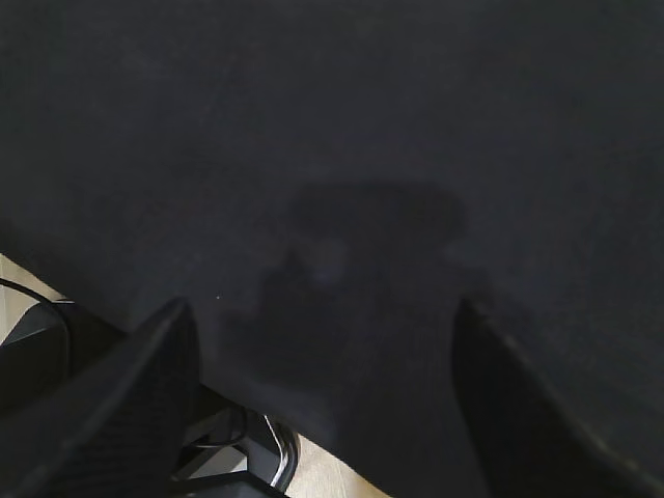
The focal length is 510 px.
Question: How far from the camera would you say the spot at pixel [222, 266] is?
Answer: It's roughly 0.237 m from the lens.

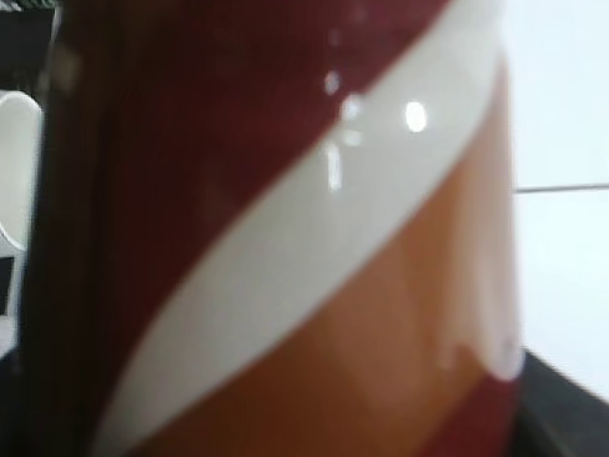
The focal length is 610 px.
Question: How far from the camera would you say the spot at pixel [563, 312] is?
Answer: It's roughly 0.548 m from the lens.

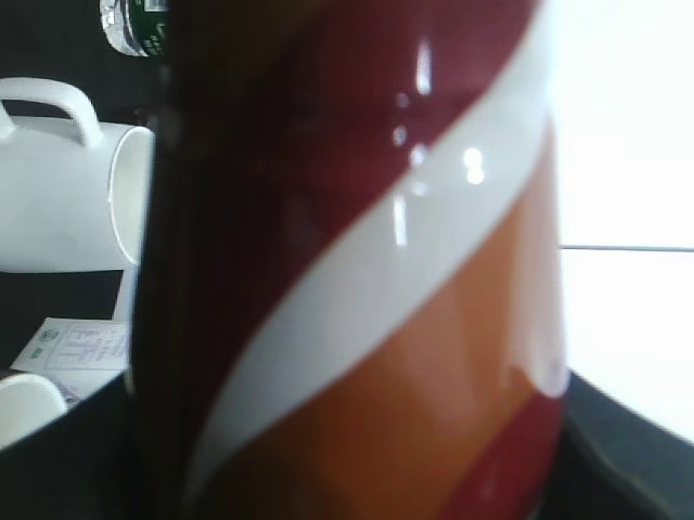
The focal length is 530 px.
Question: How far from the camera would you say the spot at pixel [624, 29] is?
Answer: It's roughly 0.523 m from the lens.

